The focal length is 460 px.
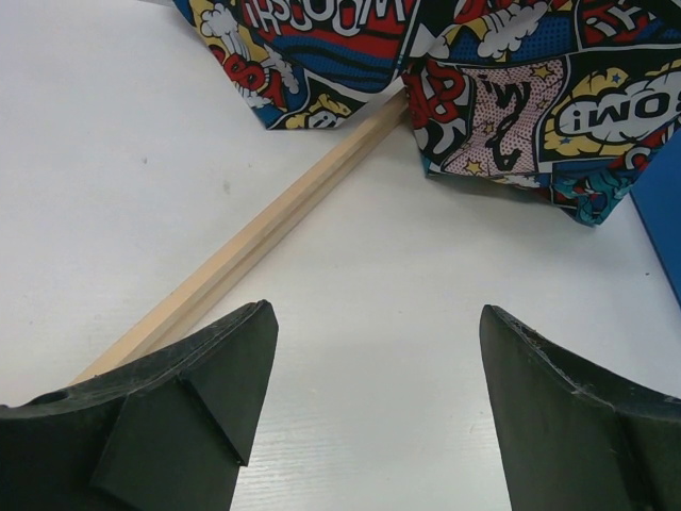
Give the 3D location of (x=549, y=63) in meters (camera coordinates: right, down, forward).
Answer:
(0.162, -0.149, 0.341)

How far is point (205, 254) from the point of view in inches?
15.47

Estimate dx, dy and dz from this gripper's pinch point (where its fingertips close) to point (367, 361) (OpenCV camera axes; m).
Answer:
(0.011, 0.067, 0.224)

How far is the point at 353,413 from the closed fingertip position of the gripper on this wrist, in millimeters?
223

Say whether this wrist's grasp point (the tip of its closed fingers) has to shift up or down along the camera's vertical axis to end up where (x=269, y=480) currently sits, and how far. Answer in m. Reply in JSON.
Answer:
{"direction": "down", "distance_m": 0.133}

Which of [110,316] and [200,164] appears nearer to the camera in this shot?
[110,316]

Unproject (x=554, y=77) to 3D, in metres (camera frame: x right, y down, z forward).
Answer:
(0.168, -0.140, 0.345)

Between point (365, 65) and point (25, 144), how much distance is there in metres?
0.295

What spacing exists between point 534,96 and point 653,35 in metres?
0.095

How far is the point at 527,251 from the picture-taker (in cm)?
47.7

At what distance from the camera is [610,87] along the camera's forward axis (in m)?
0.328

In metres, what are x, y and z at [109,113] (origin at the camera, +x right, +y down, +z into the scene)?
(-0.212, -0.131, 0.450)

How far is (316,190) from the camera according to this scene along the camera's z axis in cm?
43.1

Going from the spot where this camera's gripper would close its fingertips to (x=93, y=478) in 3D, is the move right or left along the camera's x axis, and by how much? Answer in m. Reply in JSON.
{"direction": "left", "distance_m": 0.045}

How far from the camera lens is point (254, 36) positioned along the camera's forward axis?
0.470m

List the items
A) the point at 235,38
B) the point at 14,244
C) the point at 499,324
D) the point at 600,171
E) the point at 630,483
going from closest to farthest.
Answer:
the point at 630,483
the point at 499,324
the point at 14,244
the point at 600,171
the point at 235,38

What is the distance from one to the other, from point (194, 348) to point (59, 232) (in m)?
0.330

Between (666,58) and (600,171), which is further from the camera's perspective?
(600,171)

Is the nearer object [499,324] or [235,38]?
[499,324]

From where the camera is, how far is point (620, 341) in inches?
17.33

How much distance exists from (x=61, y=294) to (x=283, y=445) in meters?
0.193

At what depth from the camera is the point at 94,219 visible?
1.276 ft

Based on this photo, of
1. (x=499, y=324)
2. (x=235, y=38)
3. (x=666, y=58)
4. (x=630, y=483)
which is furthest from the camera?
(x=235, y=38)

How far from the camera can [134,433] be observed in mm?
74

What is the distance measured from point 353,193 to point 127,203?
0.201 meters

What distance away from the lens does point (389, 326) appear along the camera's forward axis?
0.394 metres

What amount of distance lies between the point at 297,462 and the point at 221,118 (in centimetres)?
33.3
